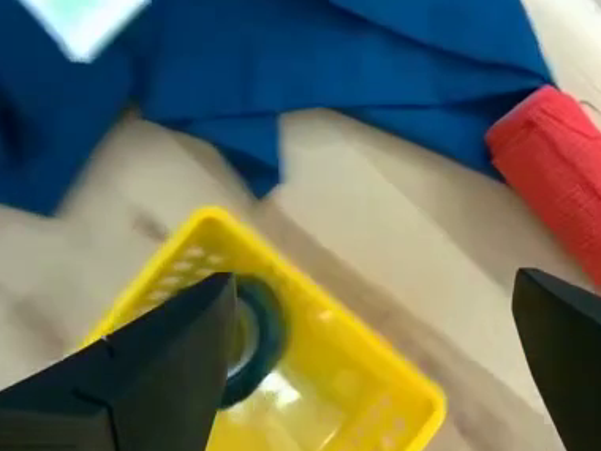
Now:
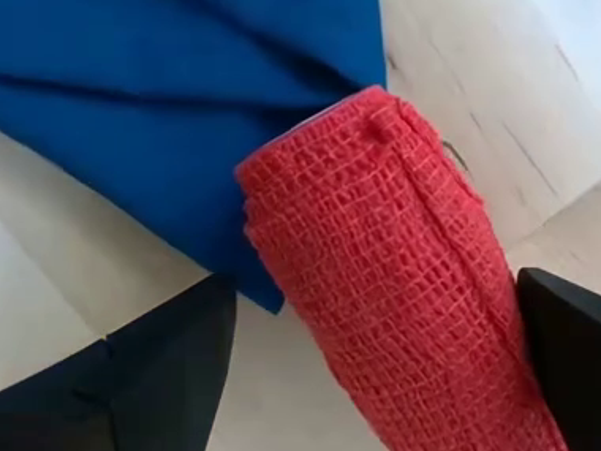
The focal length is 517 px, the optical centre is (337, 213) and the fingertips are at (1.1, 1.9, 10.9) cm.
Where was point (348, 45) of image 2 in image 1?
[530, 60]
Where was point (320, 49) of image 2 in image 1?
[519, 64]
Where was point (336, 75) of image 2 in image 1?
[529, 72]
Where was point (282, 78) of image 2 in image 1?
[503, 80]
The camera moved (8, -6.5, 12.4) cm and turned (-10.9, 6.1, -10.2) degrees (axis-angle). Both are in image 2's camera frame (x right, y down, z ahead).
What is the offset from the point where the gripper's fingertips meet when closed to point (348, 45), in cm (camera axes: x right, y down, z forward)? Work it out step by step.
Same point in image 1: (530, 60)
Lens distortion: small
Corrected for the turn = (530, 60) rotated by (10.9, -6.1, 10.2) degrees = (514, -12)
Parallax in x = 514 - 348 = 166 px
Pixels from centre = 514 - 337 = 177 px
Depth = (focal length * move right - pixels from centre * move ahead) / parallax = (517 * 8 - 177 * 12.4) / 166 = (4136 - 2194.8) / 166 = 1941.2 / 166 = 11.7 cm
Right of the camera = (x - centre x) * depth / focal length = (348 - 337) * 11.7 / 517 = 0.2 cm
Down from the camera = (y - centre y) * depth / focal length = (45 - 213) * 11.7 / 517 = -3.8 cm
Offset = (right, down, depth) - fingertips = (0.2, -3.8, 11.7) - (1.1, 1.9, 10.9) = (-0.9, -5.7, 0.8) cm
Would closing now pinch that exact spot? no
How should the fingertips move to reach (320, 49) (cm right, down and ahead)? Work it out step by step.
Same point in image 1: (519, 64)
Lens distortion: small
Corrected for the turn = (519, 64) rotated by (10.9, -6.1, 10.2) degrees = (502, -10)
Parallax in x = 502 - 320 = 182 px
Pixels from centre = 502 - 337 = 165 px
Depth = (focal length * move right - pixels from centre * move ahead) / parallax = (517 * 8 - 165 * 12.4) / 182 = (4136 - 2046) / 182 = 2090 / 182 = 11.5 cm
Right of the camera = (x - centre x) * depth / focal length = (320 - 337) * 11.5 / 517 = -0.4 cm
Down from the camera = (y - centre y) * depth / focal length = (49 - 213) * 11.5 / 517 = -3.6 cm
Offset = (right, down, depth) - fingertips = (-0.4, -3.6, 11.5) - (1.1, 1.9, 10.9) = (-1.5, -5.5, 0.6) cm
Would closing now pinch that exact spot? no
